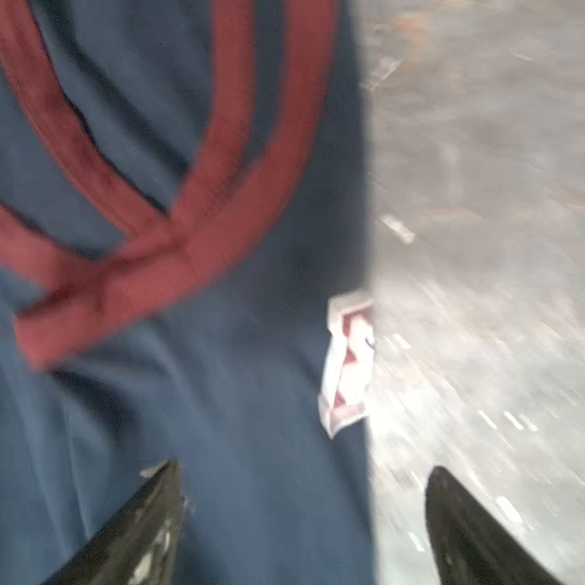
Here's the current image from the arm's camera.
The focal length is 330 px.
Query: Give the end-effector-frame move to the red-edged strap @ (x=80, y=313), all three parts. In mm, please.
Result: Left by 93 millimetres; up by 18 millimetres; forward by 58 millimetres
